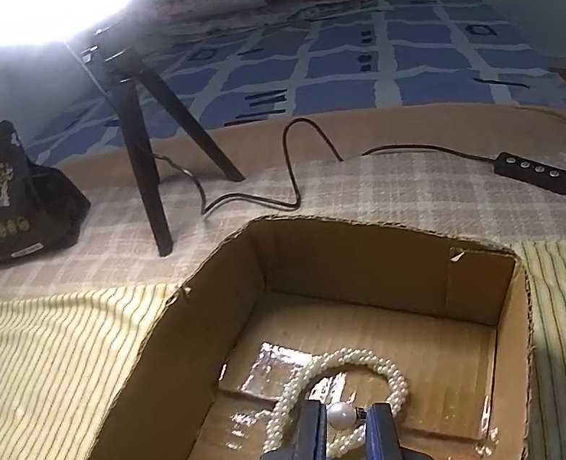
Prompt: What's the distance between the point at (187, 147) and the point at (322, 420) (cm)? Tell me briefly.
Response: About 46.7 cm.

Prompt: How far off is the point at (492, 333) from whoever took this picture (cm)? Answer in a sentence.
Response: That's 23.3 cm.

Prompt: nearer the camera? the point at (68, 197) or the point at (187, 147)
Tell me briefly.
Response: The point at (68, 197), by the look of it.

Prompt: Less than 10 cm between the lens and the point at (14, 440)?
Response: no

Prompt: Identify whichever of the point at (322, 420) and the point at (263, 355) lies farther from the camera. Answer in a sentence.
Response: The point at (263, 355) is farther.

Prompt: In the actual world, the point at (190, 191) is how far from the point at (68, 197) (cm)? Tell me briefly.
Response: Roughly 13.7 cm in a straight line.

